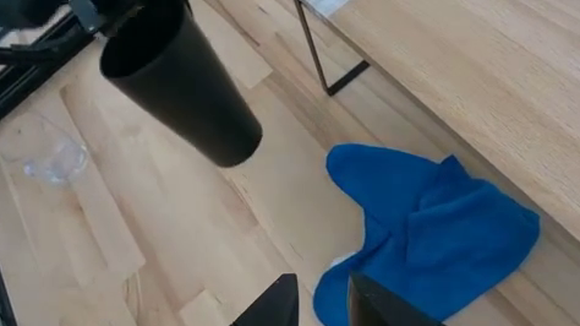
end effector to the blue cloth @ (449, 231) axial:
24 cm
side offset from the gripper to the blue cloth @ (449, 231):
13 cm right
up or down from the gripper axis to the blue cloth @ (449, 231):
down
